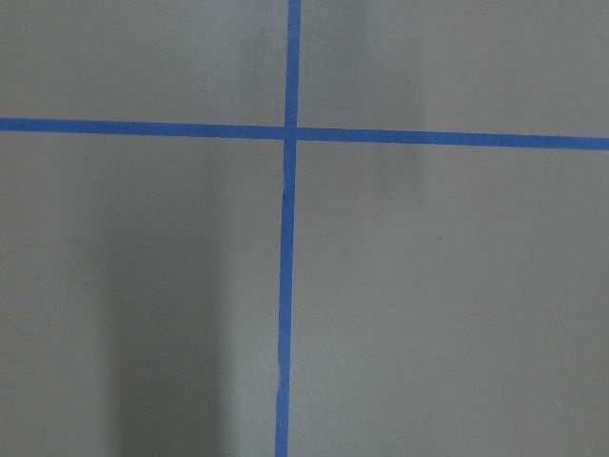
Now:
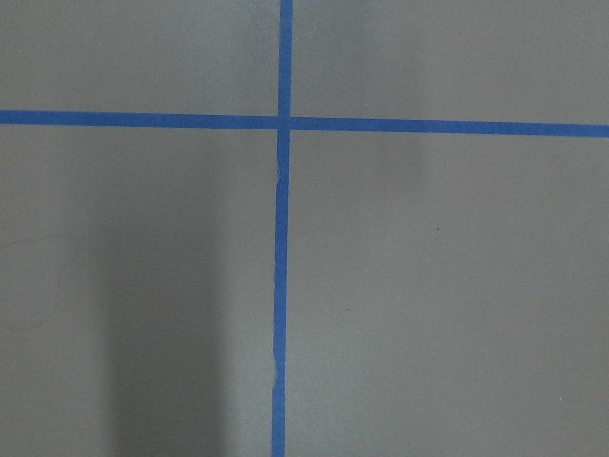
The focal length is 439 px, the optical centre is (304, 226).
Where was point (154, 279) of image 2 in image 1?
[161, 285]
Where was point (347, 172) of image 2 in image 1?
[351, 182]
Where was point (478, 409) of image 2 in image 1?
[477, 415]
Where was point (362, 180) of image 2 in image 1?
[365, 189]
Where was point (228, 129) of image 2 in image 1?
[236, 139]
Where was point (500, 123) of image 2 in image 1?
[499, 135]
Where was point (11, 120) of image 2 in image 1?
[23, 127]
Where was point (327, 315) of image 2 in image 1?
[331, 321]
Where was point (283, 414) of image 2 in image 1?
[286, 419]
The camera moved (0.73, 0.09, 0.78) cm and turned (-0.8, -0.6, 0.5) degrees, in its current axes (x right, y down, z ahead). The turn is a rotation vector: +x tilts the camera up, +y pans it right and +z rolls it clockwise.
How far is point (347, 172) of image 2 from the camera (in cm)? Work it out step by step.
Match in image 1: (351, 182)
Lens distortion: small
Corrected for the turn = (351, 182) rotated by (0.8, 0.6, -0.5) degrees = (355, 175)
Disparity in x = 355 − 347 = 8 px, too small to triangulate
Depth ≈ 34.3 cm
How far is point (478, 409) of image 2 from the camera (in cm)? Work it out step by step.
Match in image 1: (477, 415)
Lens distortion: small
Corrected for the turn = (477, 415) rotated by (0.8, 0.6, -0.5) degrees = (483, 407)
Disparity in x = 483 − 478 = 5 px, too small to triangulate
Depth ≈ 35.4 cm
